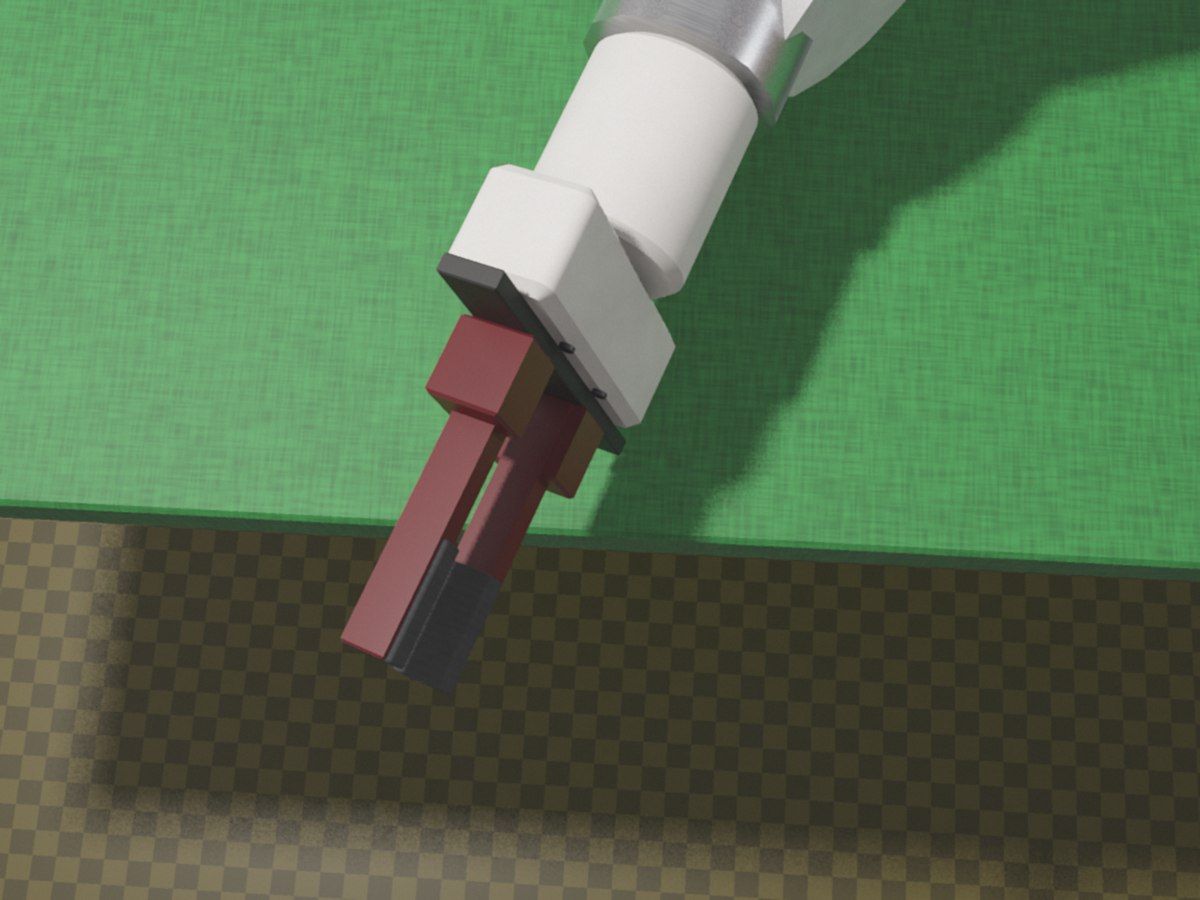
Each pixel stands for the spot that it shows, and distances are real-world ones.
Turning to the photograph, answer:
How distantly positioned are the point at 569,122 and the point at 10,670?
1.191 meters

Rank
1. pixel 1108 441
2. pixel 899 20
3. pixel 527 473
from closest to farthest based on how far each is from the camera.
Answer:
pixel 527 473 → pixel 1108 441 → pixel 899 20

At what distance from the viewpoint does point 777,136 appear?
1.794 ft

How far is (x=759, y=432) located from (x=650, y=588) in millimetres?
935

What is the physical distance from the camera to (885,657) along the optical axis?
1425 millimetres

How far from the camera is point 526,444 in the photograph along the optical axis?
1.449 feet

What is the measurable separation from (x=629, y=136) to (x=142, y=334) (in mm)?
212

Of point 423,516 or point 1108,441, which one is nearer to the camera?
point 423,516

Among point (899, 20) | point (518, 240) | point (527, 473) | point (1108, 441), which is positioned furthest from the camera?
point (899, 20)

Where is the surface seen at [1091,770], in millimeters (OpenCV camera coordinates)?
(467, 305, 1397)

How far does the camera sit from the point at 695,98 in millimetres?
425

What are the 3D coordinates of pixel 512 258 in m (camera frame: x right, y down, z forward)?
(-0.023, -0.050, 0.387)

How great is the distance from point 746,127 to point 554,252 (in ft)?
0.297

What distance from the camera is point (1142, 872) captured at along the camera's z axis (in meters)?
1.374

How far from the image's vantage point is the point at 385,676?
4.681ft

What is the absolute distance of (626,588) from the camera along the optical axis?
1.444 metres

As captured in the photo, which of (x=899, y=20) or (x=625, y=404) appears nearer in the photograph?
(x=625, y=404)

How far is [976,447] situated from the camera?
1.698ft

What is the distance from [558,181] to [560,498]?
150mm

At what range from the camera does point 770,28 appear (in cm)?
43.2

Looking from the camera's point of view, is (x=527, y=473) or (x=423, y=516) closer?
(x=423, y=516)

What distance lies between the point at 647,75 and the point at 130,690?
1158mm

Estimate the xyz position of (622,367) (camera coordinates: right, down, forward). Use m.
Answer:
(0.007, -0.025, 0.442)
